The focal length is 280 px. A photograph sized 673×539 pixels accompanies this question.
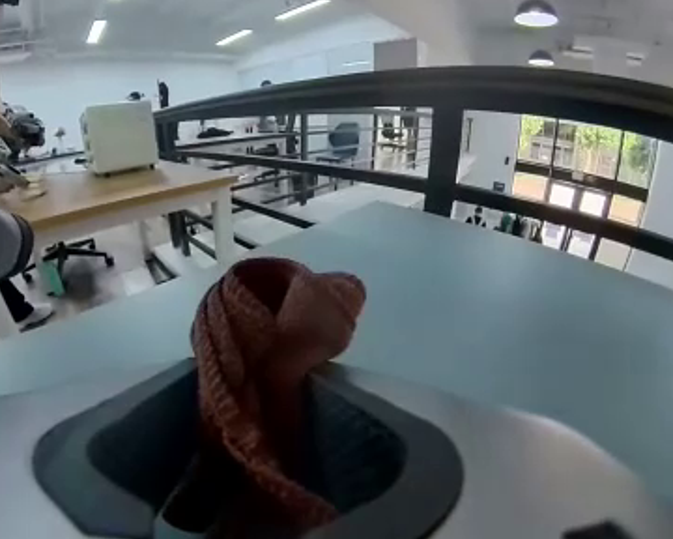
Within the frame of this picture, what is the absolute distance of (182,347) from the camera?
7.50 inches

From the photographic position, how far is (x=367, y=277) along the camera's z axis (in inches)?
12.07

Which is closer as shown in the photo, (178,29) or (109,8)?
(109,8)

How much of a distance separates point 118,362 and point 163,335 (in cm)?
4.1

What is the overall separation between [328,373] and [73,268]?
2.265 meters

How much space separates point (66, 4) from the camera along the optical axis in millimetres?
1753

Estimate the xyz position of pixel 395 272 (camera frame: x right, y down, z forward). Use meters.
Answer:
(0.064, 0.004, 0.322)

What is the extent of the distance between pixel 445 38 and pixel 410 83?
515.5cm

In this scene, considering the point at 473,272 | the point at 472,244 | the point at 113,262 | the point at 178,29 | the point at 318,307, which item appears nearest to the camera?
the point at 318,307

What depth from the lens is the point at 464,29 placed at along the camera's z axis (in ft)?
13.758

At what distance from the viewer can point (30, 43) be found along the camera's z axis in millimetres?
1909

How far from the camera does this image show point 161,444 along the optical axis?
0.072 metres

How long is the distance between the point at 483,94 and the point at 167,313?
587 millimetres

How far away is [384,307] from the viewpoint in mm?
266

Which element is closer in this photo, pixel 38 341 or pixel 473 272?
pixel 38 341

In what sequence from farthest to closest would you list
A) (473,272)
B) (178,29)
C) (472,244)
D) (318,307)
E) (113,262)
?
1. (178,29)
2. (113,262)
3. (472,244)
4. (473,272)
5. (318,307)

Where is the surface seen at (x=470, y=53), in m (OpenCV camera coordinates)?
(3.036, -4.155, 4.831)

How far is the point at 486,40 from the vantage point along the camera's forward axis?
4426 millimetres

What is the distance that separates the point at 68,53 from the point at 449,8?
6743 millimetres

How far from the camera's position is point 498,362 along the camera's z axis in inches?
8.49

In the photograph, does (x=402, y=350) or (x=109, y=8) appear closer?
(x=402, y=350)

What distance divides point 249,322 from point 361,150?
352.9 cm

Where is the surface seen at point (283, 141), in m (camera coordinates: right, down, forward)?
(-0.450, -1.178, 2.404)
